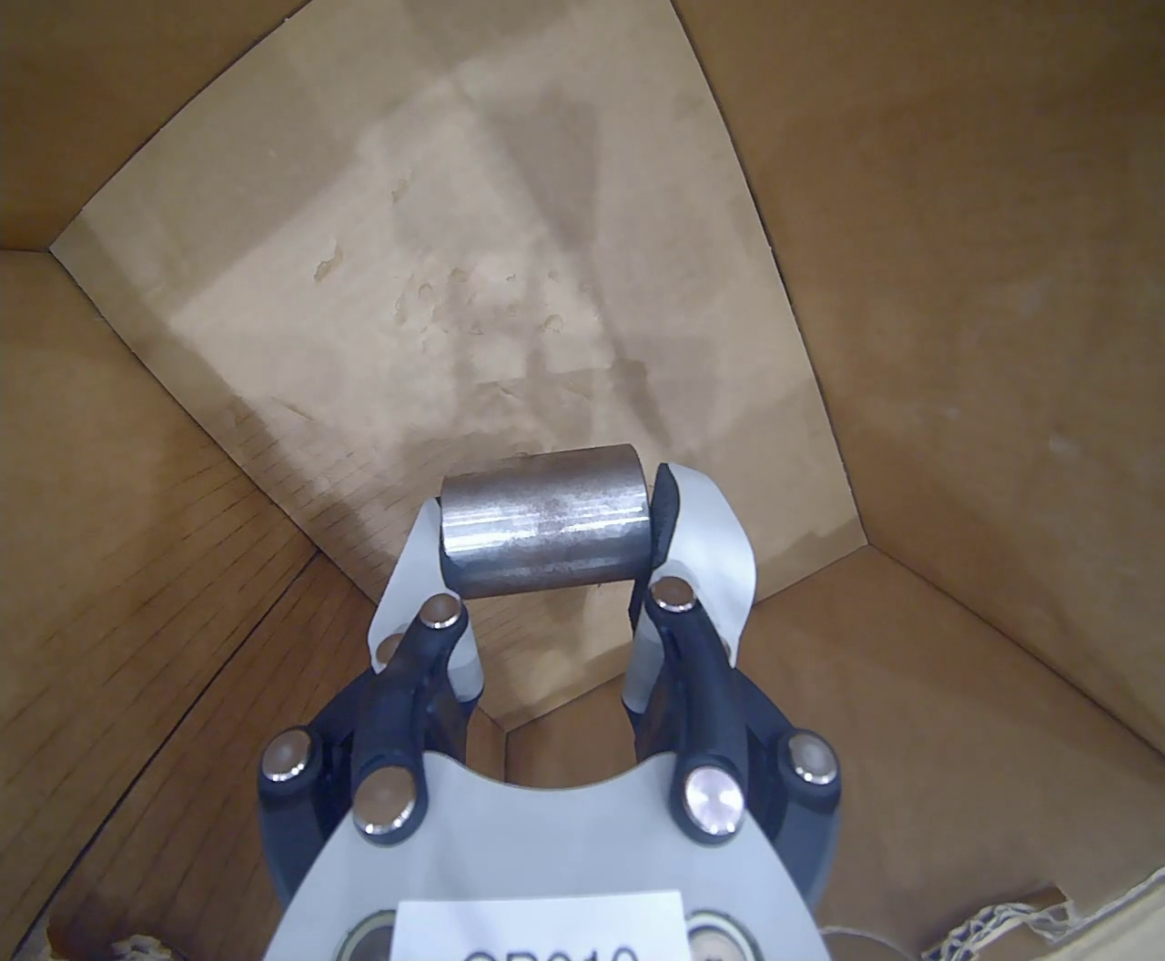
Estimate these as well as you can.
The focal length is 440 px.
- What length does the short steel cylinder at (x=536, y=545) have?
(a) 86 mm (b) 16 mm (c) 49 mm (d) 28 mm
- c
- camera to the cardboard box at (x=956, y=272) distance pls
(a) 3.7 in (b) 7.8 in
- a
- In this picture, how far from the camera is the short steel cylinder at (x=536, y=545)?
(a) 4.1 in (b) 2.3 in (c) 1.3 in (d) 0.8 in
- a
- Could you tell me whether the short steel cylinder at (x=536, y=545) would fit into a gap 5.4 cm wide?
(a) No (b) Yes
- b
